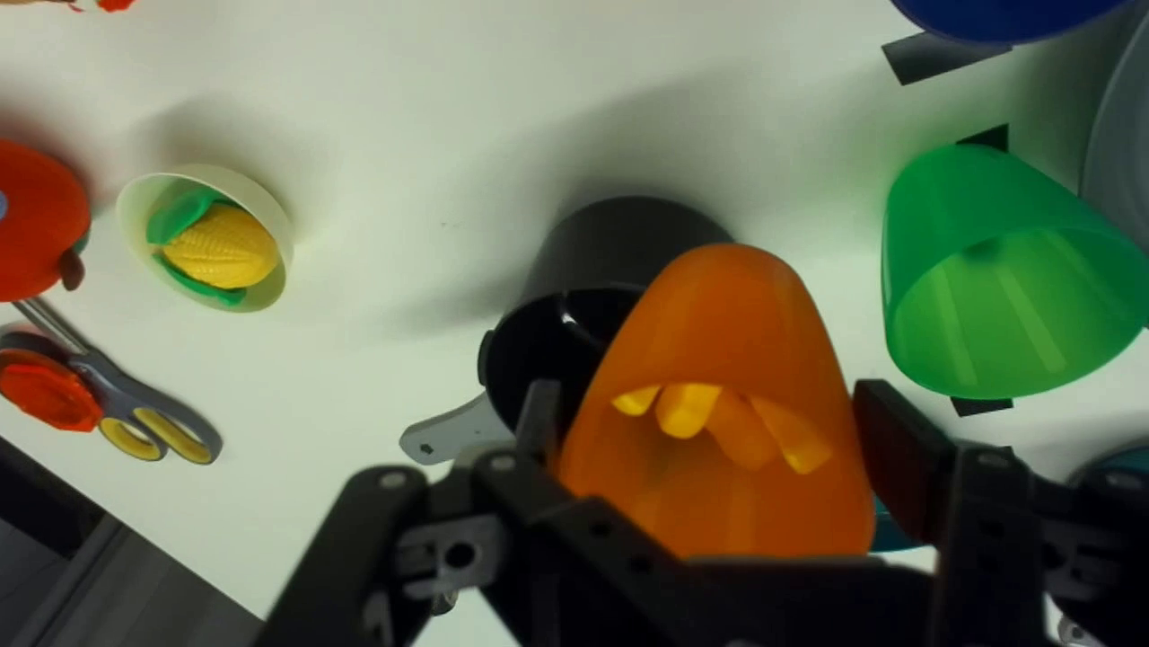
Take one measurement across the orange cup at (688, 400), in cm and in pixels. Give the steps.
Physical size ≈ 6.1 cm
Edges: (583, 401), (849, 399)
Apparent size = √((849 − 583)² + (401 − 399)²) = 266 px
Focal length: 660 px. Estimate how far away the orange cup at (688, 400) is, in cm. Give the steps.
Depth = focal length × physical size ÷ apparent size = 660 × 6.1 ÷ 266 = 15.1 cm
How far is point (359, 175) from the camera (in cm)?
31.9
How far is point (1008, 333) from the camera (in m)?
0.257
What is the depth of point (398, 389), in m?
0.429
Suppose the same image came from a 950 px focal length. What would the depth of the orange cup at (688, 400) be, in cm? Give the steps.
Depth = focal length × physical size ÷ apparent size = 950 × 6.1 ÷ 266 = 21.8 cm
